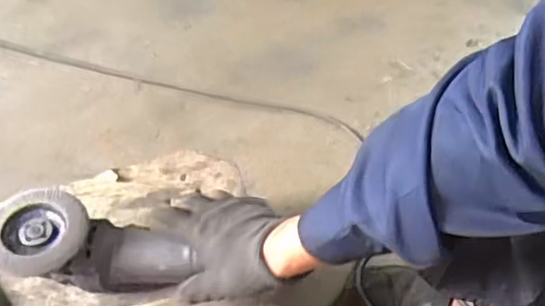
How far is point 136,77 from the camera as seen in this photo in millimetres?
1122

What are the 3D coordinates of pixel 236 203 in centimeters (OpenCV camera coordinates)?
(-3.1, 5.1, 57.9)

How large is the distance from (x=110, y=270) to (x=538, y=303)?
46.8cm

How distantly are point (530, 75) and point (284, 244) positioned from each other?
10.39 inches

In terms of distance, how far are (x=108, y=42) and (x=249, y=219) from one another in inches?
27.92

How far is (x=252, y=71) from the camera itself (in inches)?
43.48

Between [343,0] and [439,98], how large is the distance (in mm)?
842

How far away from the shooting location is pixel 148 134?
100.8 centimetres

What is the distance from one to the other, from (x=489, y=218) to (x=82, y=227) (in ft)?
1.312

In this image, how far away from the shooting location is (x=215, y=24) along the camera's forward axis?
1.200m

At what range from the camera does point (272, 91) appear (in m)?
1.069

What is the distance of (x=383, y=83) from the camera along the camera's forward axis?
1.049 m

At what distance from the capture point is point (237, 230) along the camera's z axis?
56.2 centimetres

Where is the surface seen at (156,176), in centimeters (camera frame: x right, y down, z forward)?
(-13.8, 3.3, 76.8)

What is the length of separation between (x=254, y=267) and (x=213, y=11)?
80.2 centimetres

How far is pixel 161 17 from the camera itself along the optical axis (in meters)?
1.214

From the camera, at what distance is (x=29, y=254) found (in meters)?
0.619

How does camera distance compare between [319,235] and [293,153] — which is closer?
[319,235]

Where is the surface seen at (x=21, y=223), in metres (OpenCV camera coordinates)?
(-0.243, 0.074, 0.633)
